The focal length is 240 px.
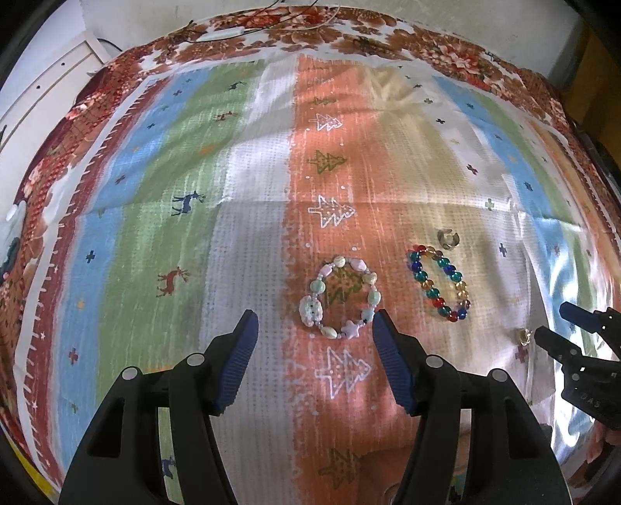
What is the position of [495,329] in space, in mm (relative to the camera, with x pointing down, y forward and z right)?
(68, 169, 169)

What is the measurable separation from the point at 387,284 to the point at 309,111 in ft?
0.79

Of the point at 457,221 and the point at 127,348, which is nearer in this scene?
the point at 127,348

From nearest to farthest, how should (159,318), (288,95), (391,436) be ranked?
(391,436), (159,318), (288,95)

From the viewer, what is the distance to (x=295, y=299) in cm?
17.7

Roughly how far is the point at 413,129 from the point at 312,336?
29.0 centimetres

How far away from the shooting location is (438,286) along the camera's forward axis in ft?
0.61

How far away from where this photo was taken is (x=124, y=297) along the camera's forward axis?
0.17m

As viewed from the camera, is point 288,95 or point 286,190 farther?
point 288,95

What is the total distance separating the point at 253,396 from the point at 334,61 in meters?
0.54

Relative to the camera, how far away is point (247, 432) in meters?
0.13

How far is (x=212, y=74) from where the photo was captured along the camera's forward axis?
0.34 meters

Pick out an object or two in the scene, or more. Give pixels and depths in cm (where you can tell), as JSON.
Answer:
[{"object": "striped cloth", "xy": [252, 241], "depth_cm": 19.5}, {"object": "white cabinet", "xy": [43, 89]}, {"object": "multicoloured glass bead bracelet", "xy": [439, 286]}, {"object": "earring", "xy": [524, 336]}, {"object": "pale stone bracelet", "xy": [340, 299]}, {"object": "small ring", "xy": [447, 238]}]

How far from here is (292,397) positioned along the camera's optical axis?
0.14 m

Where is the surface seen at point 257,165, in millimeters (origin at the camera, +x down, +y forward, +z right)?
(-94, 230, -60)

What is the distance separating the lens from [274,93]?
297 mm

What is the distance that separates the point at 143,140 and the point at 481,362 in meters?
0.49

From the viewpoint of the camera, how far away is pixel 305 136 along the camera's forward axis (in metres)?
0.25
